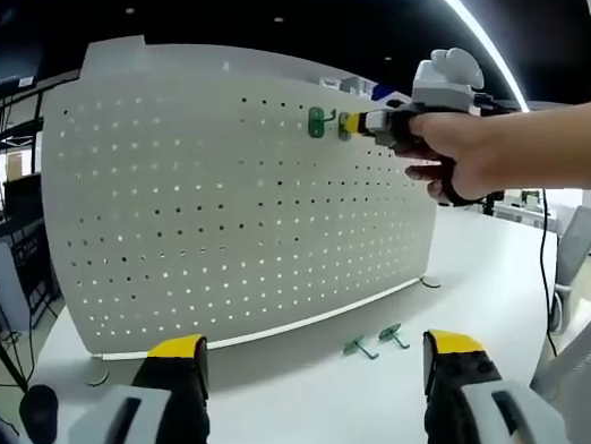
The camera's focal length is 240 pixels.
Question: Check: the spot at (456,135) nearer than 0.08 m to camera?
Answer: no

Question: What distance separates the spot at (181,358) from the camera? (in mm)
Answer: about 81 mm

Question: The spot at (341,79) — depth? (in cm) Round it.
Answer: about 296 cm

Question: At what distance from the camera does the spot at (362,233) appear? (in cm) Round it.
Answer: about 39 cm

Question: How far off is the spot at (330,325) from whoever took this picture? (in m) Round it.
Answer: about 0.37 m

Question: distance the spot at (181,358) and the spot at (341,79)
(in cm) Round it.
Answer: about 362 cm

